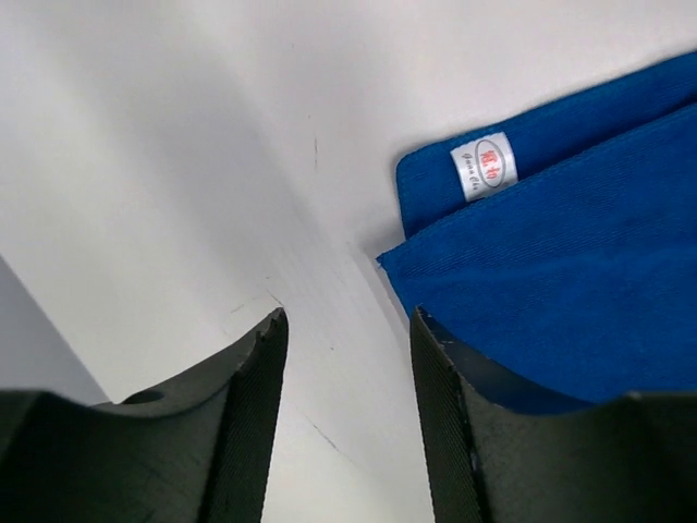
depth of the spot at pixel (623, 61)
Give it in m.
0.189
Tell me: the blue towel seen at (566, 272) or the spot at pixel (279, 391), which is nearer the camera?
spot at pixel (279, 391)
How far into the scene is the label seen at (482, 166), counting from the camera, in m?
0.204
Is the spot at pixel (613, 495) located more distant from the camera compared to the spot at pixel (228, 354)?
nope
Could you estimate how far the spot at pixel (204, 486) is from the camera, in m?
0.068
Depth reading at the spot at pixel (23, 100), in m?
0.232
